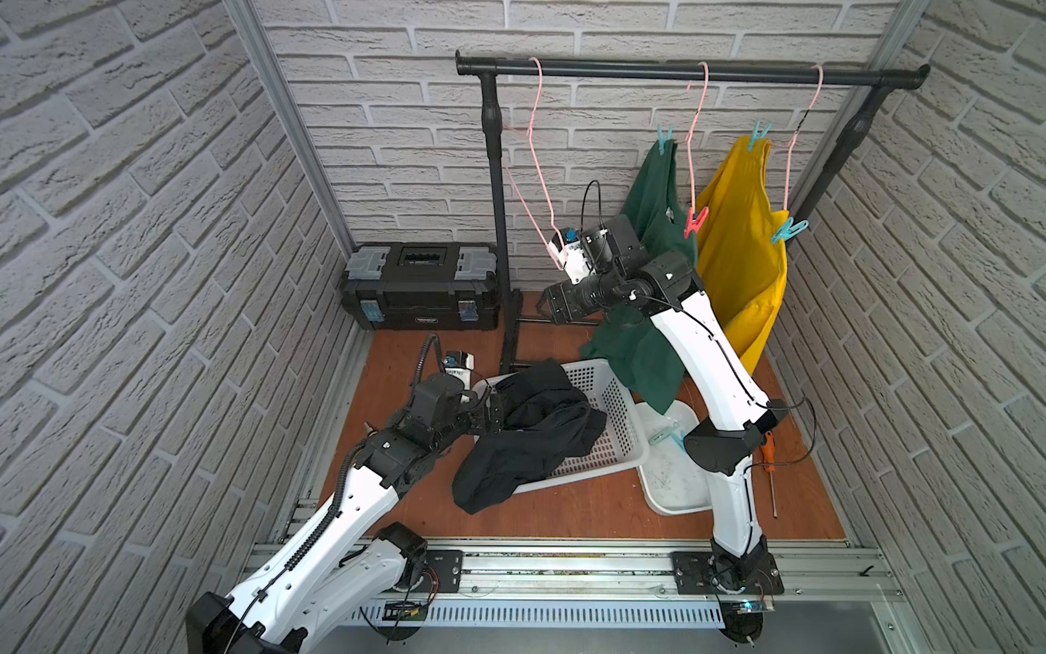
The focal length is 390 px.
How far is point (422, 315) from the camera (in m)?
1.060
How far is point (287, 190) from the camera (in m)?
0.862
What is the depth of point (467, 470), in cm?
75.8
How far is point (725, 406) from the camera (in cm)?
50.1
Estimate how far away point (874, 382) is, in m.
0.787
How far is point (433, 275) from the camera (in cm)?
102.0
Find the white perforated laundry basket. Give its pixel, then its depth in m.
(620, 442), 0.903 m
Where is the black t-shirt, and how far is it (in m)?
(540, 409), 0.885 m
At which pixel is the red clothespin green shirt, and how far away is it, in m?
(695, 225), 0.572 m
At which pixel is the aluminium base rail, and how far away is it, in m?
(600, 586), 0.749 m
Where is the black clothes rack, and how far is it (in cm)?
(855, 138), 60.9 cm
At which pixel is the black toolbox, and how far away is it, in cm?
(424, 286), 100.7 cm
